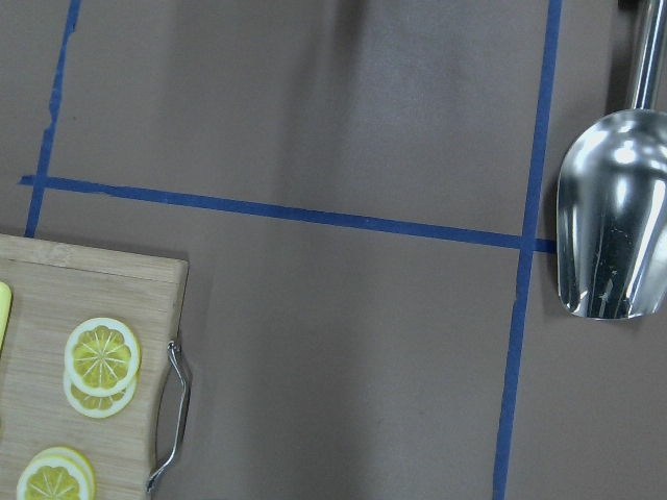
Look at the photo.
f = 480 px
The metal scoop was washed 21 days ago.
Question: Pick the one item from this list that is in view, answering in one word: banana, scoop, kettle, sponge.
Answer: Scoop

Question: is the cutting board at <125, 286> further away than 70 cm from cam
Answer: no

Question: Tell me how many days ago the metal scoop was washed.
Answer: 21 days ago

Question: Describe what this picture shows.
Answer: A grey surface marked with blue lines holds a wooden item with yellow citrus slices at the lower left and a shiny metal utensil at the right.

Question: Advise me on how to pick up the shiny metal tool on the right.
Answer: Grip it firmly by its narrow handle and keep it level so nothing in it spills.

Question: depth check: the surface at <592, 471> vs the surface at <64, 77>, which is farther
Answer: As for the surface at <592, 471> and the surface at <64, 77>, the farther away is the surface at <64, 77>.

